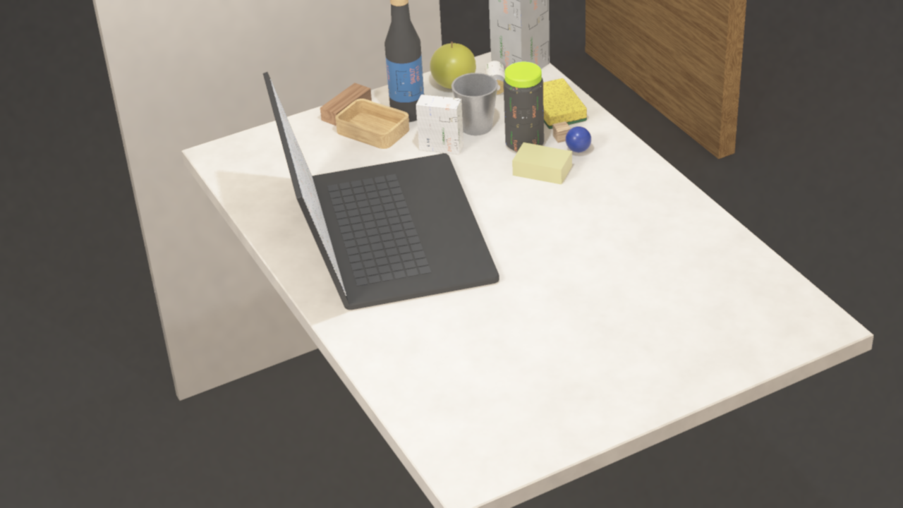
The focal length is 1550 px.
Question: need distance the laptop located at (389, 225) to the point at (846, 116)
Give it in m. Just the number.
Answer: 2.1

Question: The point at (317, 380): less than 1.7 m from camera? True or false?
Answer: False.

Question: Could you work out the distance between the block located at (343, 101) and the ball located at (578, 139)? Give it in m. Just the number.
Answer: 0.4

Question: How far does the camera sit from the point at (704, 418)? Give it in m. Just the number.
Answer: 2.1

Question: Depth reading at the point at (355, 216)? Give it in m. Just the number.
Answer: 2.4

Question: Please tell me the depth of the block located at (343, 101) as seen from the camera. Give it in m. Just the number.
Answer: 2.6

